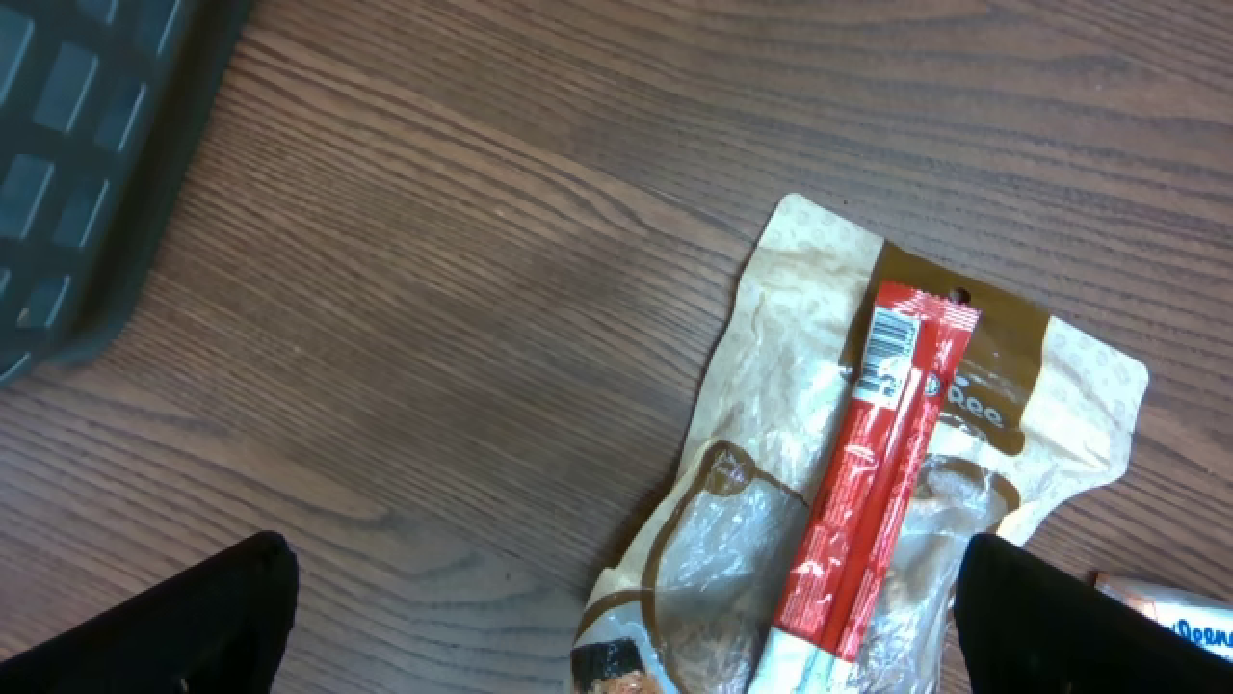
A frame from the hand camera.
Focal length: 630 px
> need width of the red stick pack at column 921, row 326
0.027 m
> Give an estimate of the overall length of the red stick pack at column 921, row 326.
0.123 m
